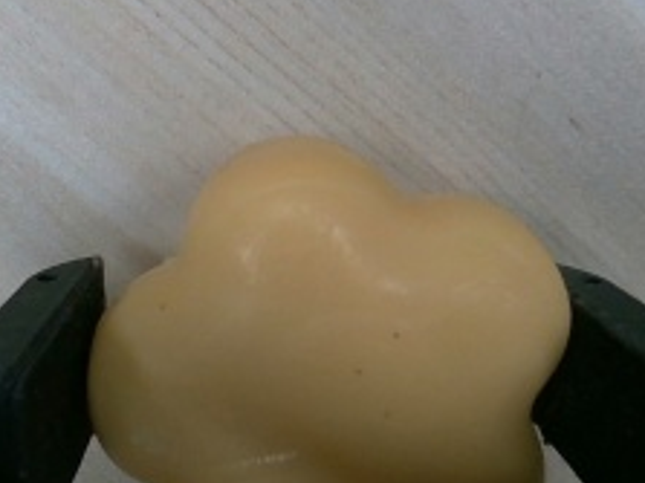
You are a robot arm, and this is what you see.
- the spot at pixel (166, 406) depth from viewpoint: 7.4 centimetres.
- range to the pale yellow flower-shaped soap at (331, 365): 7.1 centimetres.
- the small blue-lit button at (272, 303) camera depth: Not in the image.
